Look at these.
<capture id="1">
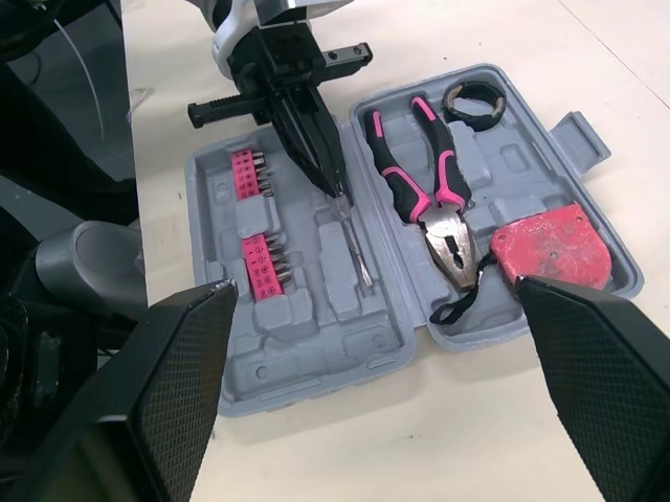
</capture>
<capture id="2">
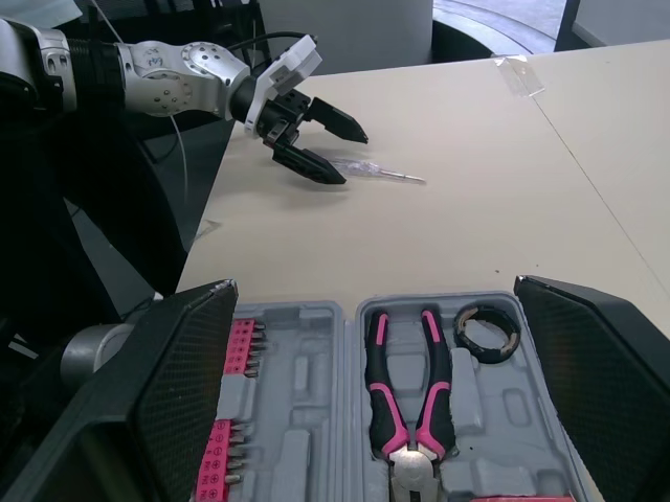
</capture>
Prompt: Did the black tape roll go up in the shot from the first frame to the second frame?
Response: no

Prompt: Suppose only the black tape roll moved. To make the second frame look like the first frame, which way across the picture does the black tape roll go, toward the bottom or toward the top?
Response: toward the top

